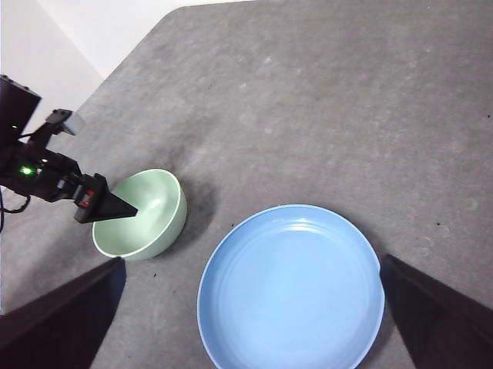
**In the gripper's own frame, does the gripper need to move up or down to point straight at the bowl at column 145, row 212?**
down

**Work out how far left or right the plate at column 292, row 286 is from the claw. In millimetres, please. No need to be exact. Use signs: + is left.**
-43

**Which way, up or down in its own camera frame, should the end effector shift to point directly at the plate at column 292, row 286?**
down

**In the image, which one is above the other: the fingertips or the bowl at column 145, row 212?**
the bowl at column 145, row 212

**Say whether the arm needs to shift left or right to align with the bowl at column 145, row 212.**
left

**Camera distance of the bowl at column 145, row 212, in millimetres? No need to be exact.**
531

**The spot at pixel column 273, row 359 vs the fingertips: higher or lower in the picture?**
lower

